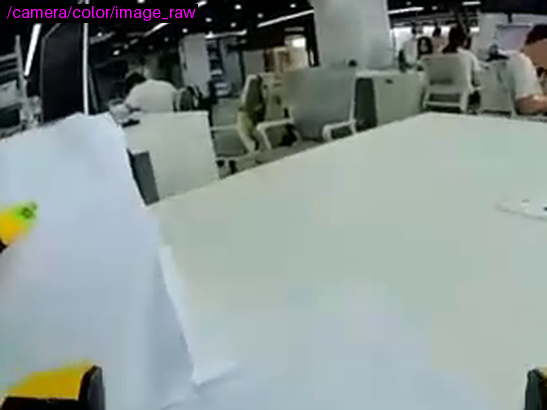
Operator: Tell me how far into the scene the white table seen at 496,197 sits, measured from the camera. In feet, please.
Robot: 1.4
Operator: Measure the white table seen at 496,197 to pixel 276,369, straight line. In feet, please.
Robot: 1.2
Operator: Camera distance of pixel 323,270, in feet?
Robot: 1.1
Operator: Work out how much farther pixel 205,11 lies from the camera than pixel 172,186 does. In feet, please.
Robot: 8.9
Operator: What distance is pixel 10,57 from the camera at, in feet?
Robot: 11.0
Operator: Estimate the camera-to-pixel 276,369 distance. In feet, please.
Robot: 0.8
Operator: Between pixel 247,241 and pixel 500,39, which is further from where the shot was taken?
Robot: pixel 500,39
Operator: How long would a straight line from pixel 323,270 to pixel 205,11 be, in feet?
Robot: 17.7
